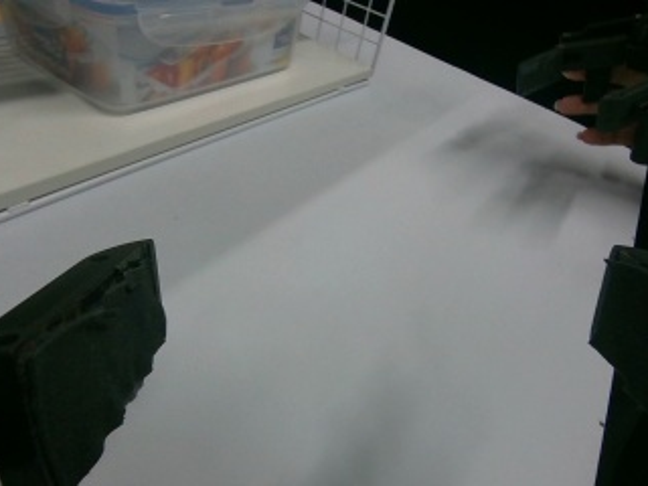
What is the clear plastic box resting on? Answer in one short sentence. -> The clear plastic box is resting on a flat white board.
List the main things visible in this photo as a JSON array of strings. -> ["clear plastic box", "white board", "white wire rack", "white tabletop", "dark gripper jaws", "fingers", "dark device near the fingers"]
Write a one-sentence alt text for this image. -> Dark gripper jaws frame a white tabletop, with a clear plastic box on a white board behind and a hand at the right edge.
How much farther from the camera is point [171, 96] than point [448, 296]? -> approx. 5.6 centimeters
